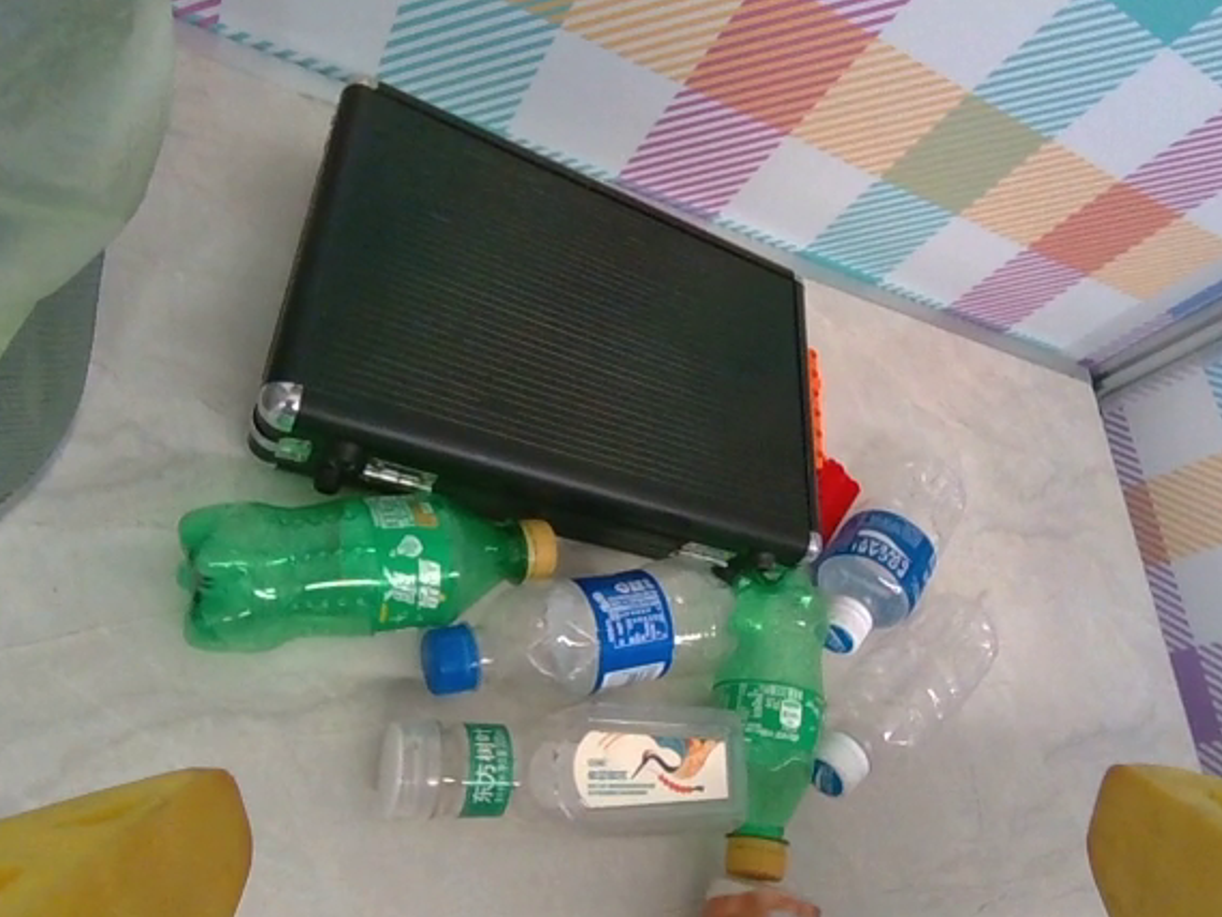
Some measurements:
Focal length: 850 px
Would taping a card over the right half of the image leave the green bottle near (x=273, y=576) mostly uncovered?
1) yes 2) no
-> 1) yes
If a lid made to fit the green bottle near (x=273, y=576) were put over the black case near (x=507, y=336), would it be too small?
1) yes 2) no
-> 1) yes
